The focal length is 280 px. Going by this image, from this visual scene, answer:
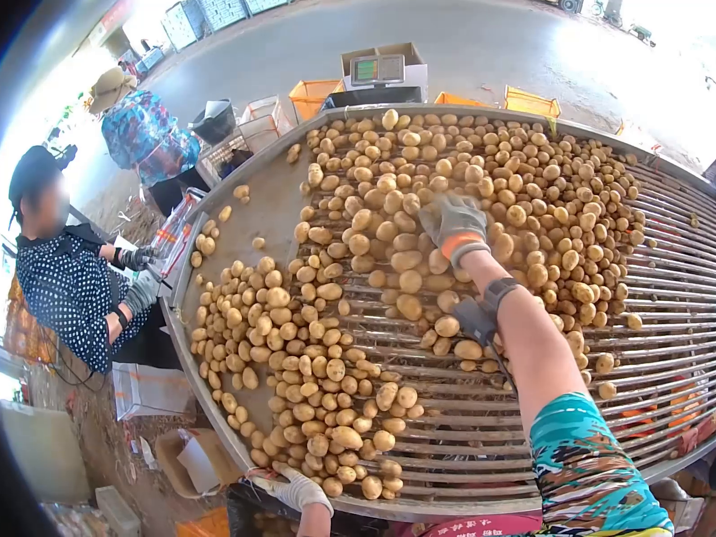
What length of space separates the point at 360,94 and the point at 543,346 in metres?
1.21

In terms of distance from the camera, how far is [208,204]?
76.6 cm

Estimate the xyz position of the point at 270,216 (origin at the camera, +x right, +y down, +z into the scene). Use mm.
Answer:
(-241, -142, 721)

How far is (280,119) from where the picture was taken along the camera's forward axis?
4.355 feet

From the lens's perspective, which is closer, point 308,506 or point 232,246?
point 308,506

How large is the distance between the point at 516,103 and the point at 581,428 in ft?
5.54

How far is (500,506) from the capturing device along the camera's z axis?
0.31 m

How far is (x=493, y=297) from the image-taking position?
0.33 m

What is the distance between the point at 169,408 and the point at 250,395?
3.516 feet

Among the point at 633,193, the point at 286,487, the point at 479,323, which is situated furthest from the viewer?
the point at 633,193

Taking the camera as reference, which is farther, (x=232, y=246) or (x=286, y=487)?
(x=232, y=246)

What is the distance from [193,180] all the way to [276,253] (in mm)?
1213

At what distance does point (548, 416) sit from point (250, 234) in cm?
75.4

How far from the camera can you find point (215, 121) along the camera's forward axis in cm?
129.8

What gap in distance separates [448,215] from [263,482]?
627 millimetres

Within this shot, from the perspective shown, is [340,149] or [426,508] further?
[340,149]

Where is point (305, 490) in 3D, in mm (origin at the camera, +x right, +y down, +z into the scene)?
(-110, 390, 365)

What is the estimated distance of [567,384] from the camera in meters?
0.18

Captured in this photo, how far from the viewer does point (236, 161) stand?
1640 mm

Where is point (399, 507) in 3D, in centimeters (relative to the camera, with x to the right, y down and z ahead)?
(5.7, 43.3, 35.4)

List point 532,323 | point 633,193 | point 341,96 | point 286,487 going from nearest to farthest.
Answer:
point 532,323 < point 286,487 < point 633,193 < point 341,96

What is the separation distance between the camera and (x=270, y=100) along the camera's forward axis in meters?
1.29

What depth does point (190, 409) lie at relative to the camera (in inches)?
44.67
